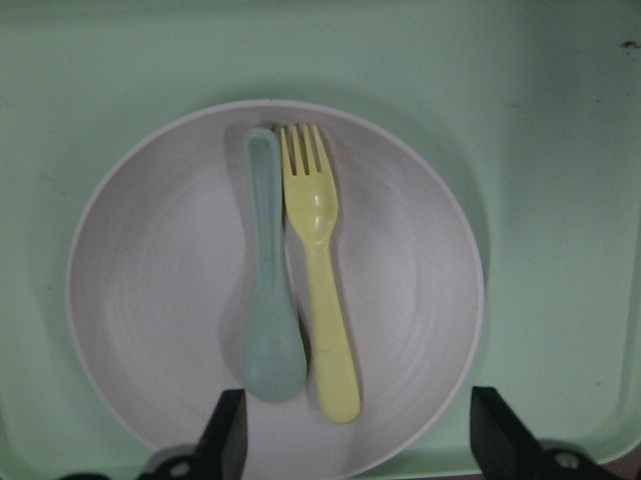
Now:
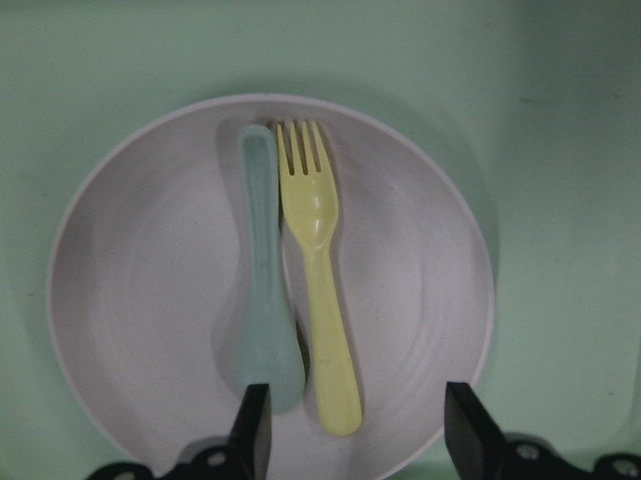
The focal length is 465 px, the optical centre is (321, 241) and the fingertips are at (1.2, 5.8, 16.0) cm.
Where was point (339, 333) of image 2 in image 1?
[338, 324]
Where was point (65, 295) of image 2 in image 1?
[82, 289]
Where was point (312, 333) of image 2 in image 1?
[313, 324]
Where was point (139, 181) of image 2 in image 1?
[152, 181]
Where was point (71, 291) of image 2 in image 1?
[88, 285]
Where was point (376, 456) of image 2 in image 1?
[374, 442]
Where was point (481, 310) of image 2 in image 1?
[472, 302]
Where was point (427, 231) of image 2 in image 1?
[421, 228]
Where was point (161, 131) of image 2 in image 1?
[173, 134]
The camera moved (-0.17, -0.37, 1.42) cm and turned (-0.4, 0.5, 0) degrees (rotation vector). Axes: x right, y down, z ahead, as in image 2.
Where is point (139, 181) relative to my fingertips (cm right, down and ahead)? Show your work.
Match in image 1: (152, 181)
Lens distortion: small
Without the rotation = (152, 181) rotated by (0.4, -0.5, 0) degrees = (147, 177)
Disparity in x = 147 - 139 = 8 px, too small to triangulate
Estimated depth ~ 20.4 cm
Right of the camera = (x - centre x) * depth / focal length = (139 - 321) * 20.4 / 465 = -8.0 cm
Down from the camera = (y - centre y) * depth / focal length = (181 - 241) * 20.4 / 465 = -2.6 cm
From the fingertips = (right, down, depth) - fingertips = (-8.0, -2.6, 20.4) - (1.2, 5.8, 16.0) = (-9.2, -8.4, 4.4) cm
Between the fingers? no
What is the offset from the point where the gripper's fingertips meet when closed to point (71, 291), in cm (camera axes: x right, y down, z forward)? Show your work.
Match in image 1: (88, 285)
Lens distortion: small
Without the rotation = (88, 285) rotated by (0.4, -0.5, 0) degrees = (83, 282)
Disparity in x = 83 - 71 = 12 px
Pixels from centre = 83 - 321 = -238 px
Depth = (focal length * move right - pixels from centre * move ahead) / disparity = (465 * (-0.17) - (-238) * 1.42) / 12 = (-79.05 - (-337.96)) / 12 = 258.91 / 12 = 21.6 cm
Right of the camera = (x - centre x) * depth / focal length = (71 - 321) * 21.6 / 465 = -11.6 cm
Down from the camera = (y - centre y) * depth / focal length = (291 - 241) * 21.6 / 465 = 2.3 cm
From the fingertips = (right, down, depth) - fingertips = (-11.6, 2.3, 21.6) - (1.2, 5.8, 16.0) = (-12.8, -3.5, 5.6) cm
Between the fingers? no
